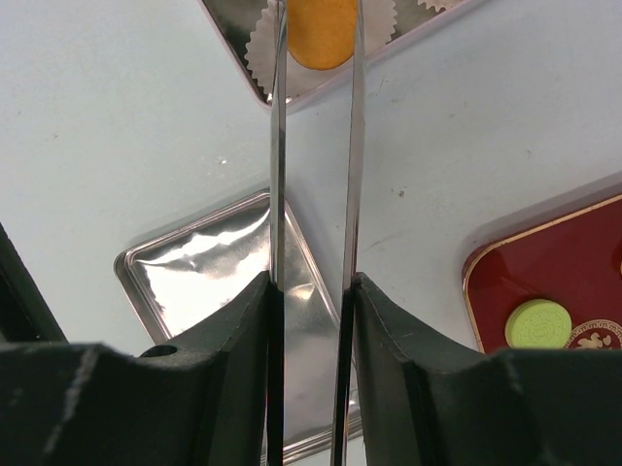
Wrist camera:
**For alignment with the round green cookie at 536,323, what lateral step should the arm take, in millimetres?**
From here, 155 millimetres right.

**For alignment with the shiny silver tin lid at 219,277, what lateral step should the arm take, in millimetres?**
From here, 63 millimetres left.

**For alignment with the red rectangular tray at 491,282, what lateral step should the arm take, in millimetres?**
From here, 123 millimetres right.

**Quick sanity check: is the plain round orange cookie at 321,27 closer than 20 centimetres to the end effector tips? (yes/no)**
Yes

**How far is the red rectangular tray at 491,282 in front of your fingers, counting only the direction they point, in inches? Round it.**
Looks like 2 inches.

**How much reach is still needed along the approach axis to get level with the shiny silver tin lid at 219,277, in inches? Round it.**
About 2 inches along the axis.

